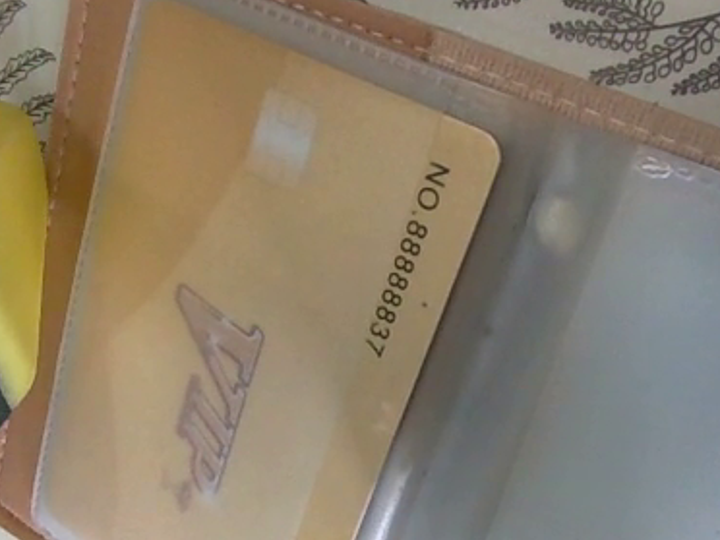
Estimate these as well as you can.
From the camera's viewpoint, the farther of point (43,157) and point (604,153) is point (43,157).
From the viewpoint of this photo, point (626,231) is 8.7 centimetres away.
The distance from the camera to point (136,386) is 12.6 centimetres.
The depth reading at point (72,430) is 13.4 centimetres.
